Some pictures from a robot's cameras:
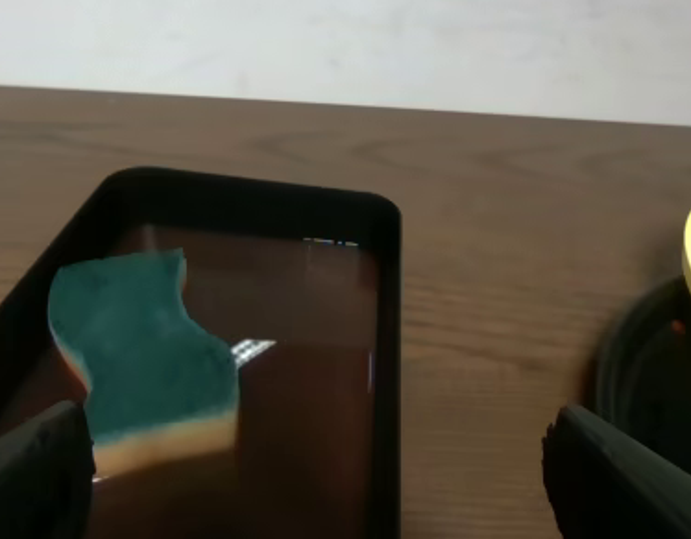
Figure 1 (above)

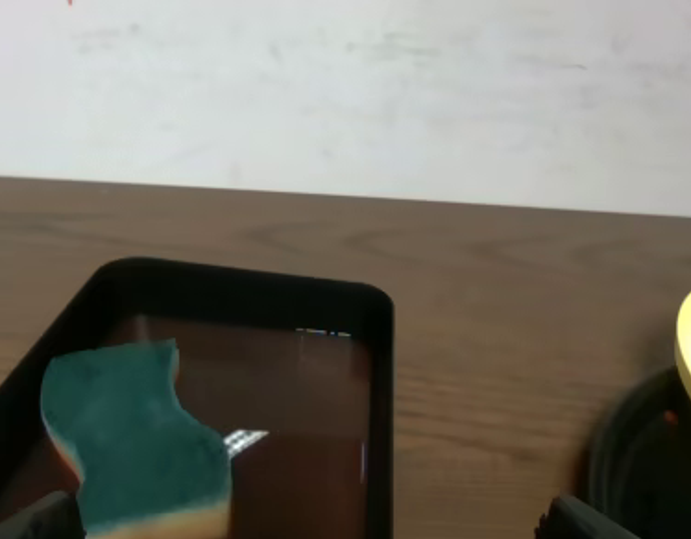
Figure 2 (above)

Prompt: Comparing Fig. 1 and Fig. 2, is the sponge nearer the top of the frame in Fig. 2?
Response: no

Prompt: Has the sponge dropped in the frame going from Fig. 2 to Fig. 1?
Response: no

